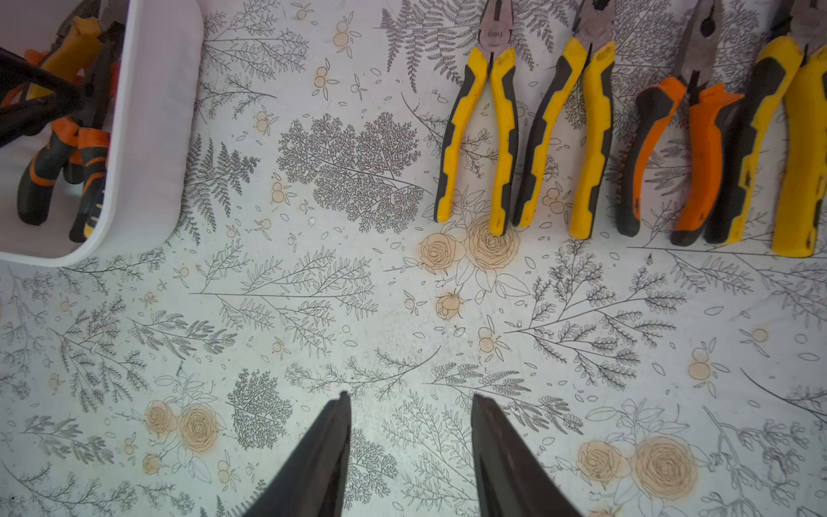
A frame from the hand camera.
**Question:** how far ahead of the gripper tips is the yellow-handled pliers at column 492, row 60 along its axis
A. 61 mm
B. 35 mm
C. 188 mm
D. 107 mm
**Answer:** C

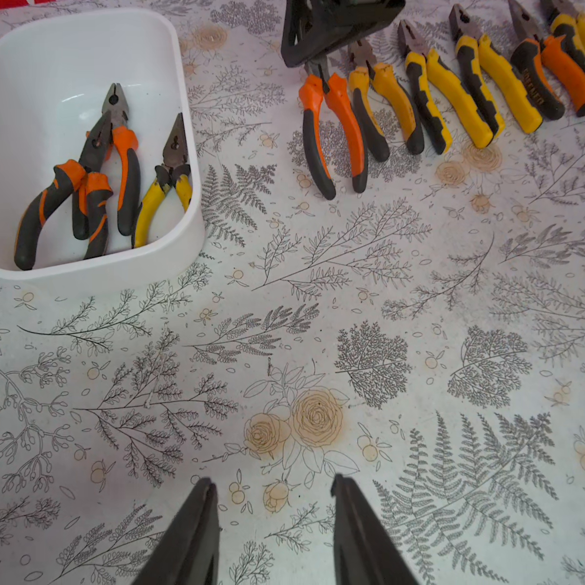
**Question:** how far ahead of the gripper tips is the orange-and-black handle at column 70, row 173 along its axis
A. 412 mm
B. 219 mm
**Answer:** B

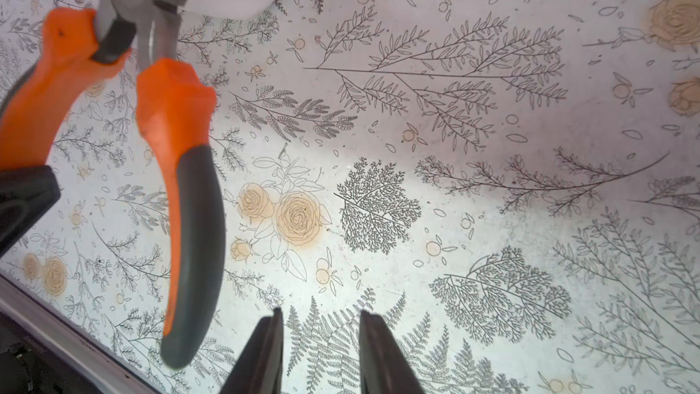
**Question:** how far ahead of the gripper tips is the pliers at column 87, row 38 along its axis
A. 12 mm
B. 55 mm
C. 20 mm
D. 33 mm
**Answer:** D

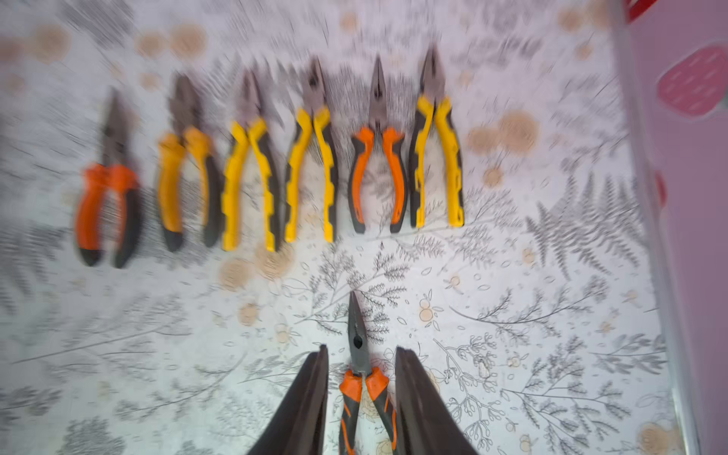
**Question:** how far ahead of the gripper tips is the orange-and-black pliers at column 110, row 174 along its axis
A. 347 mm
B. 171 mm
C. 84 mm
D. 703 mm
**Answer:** B

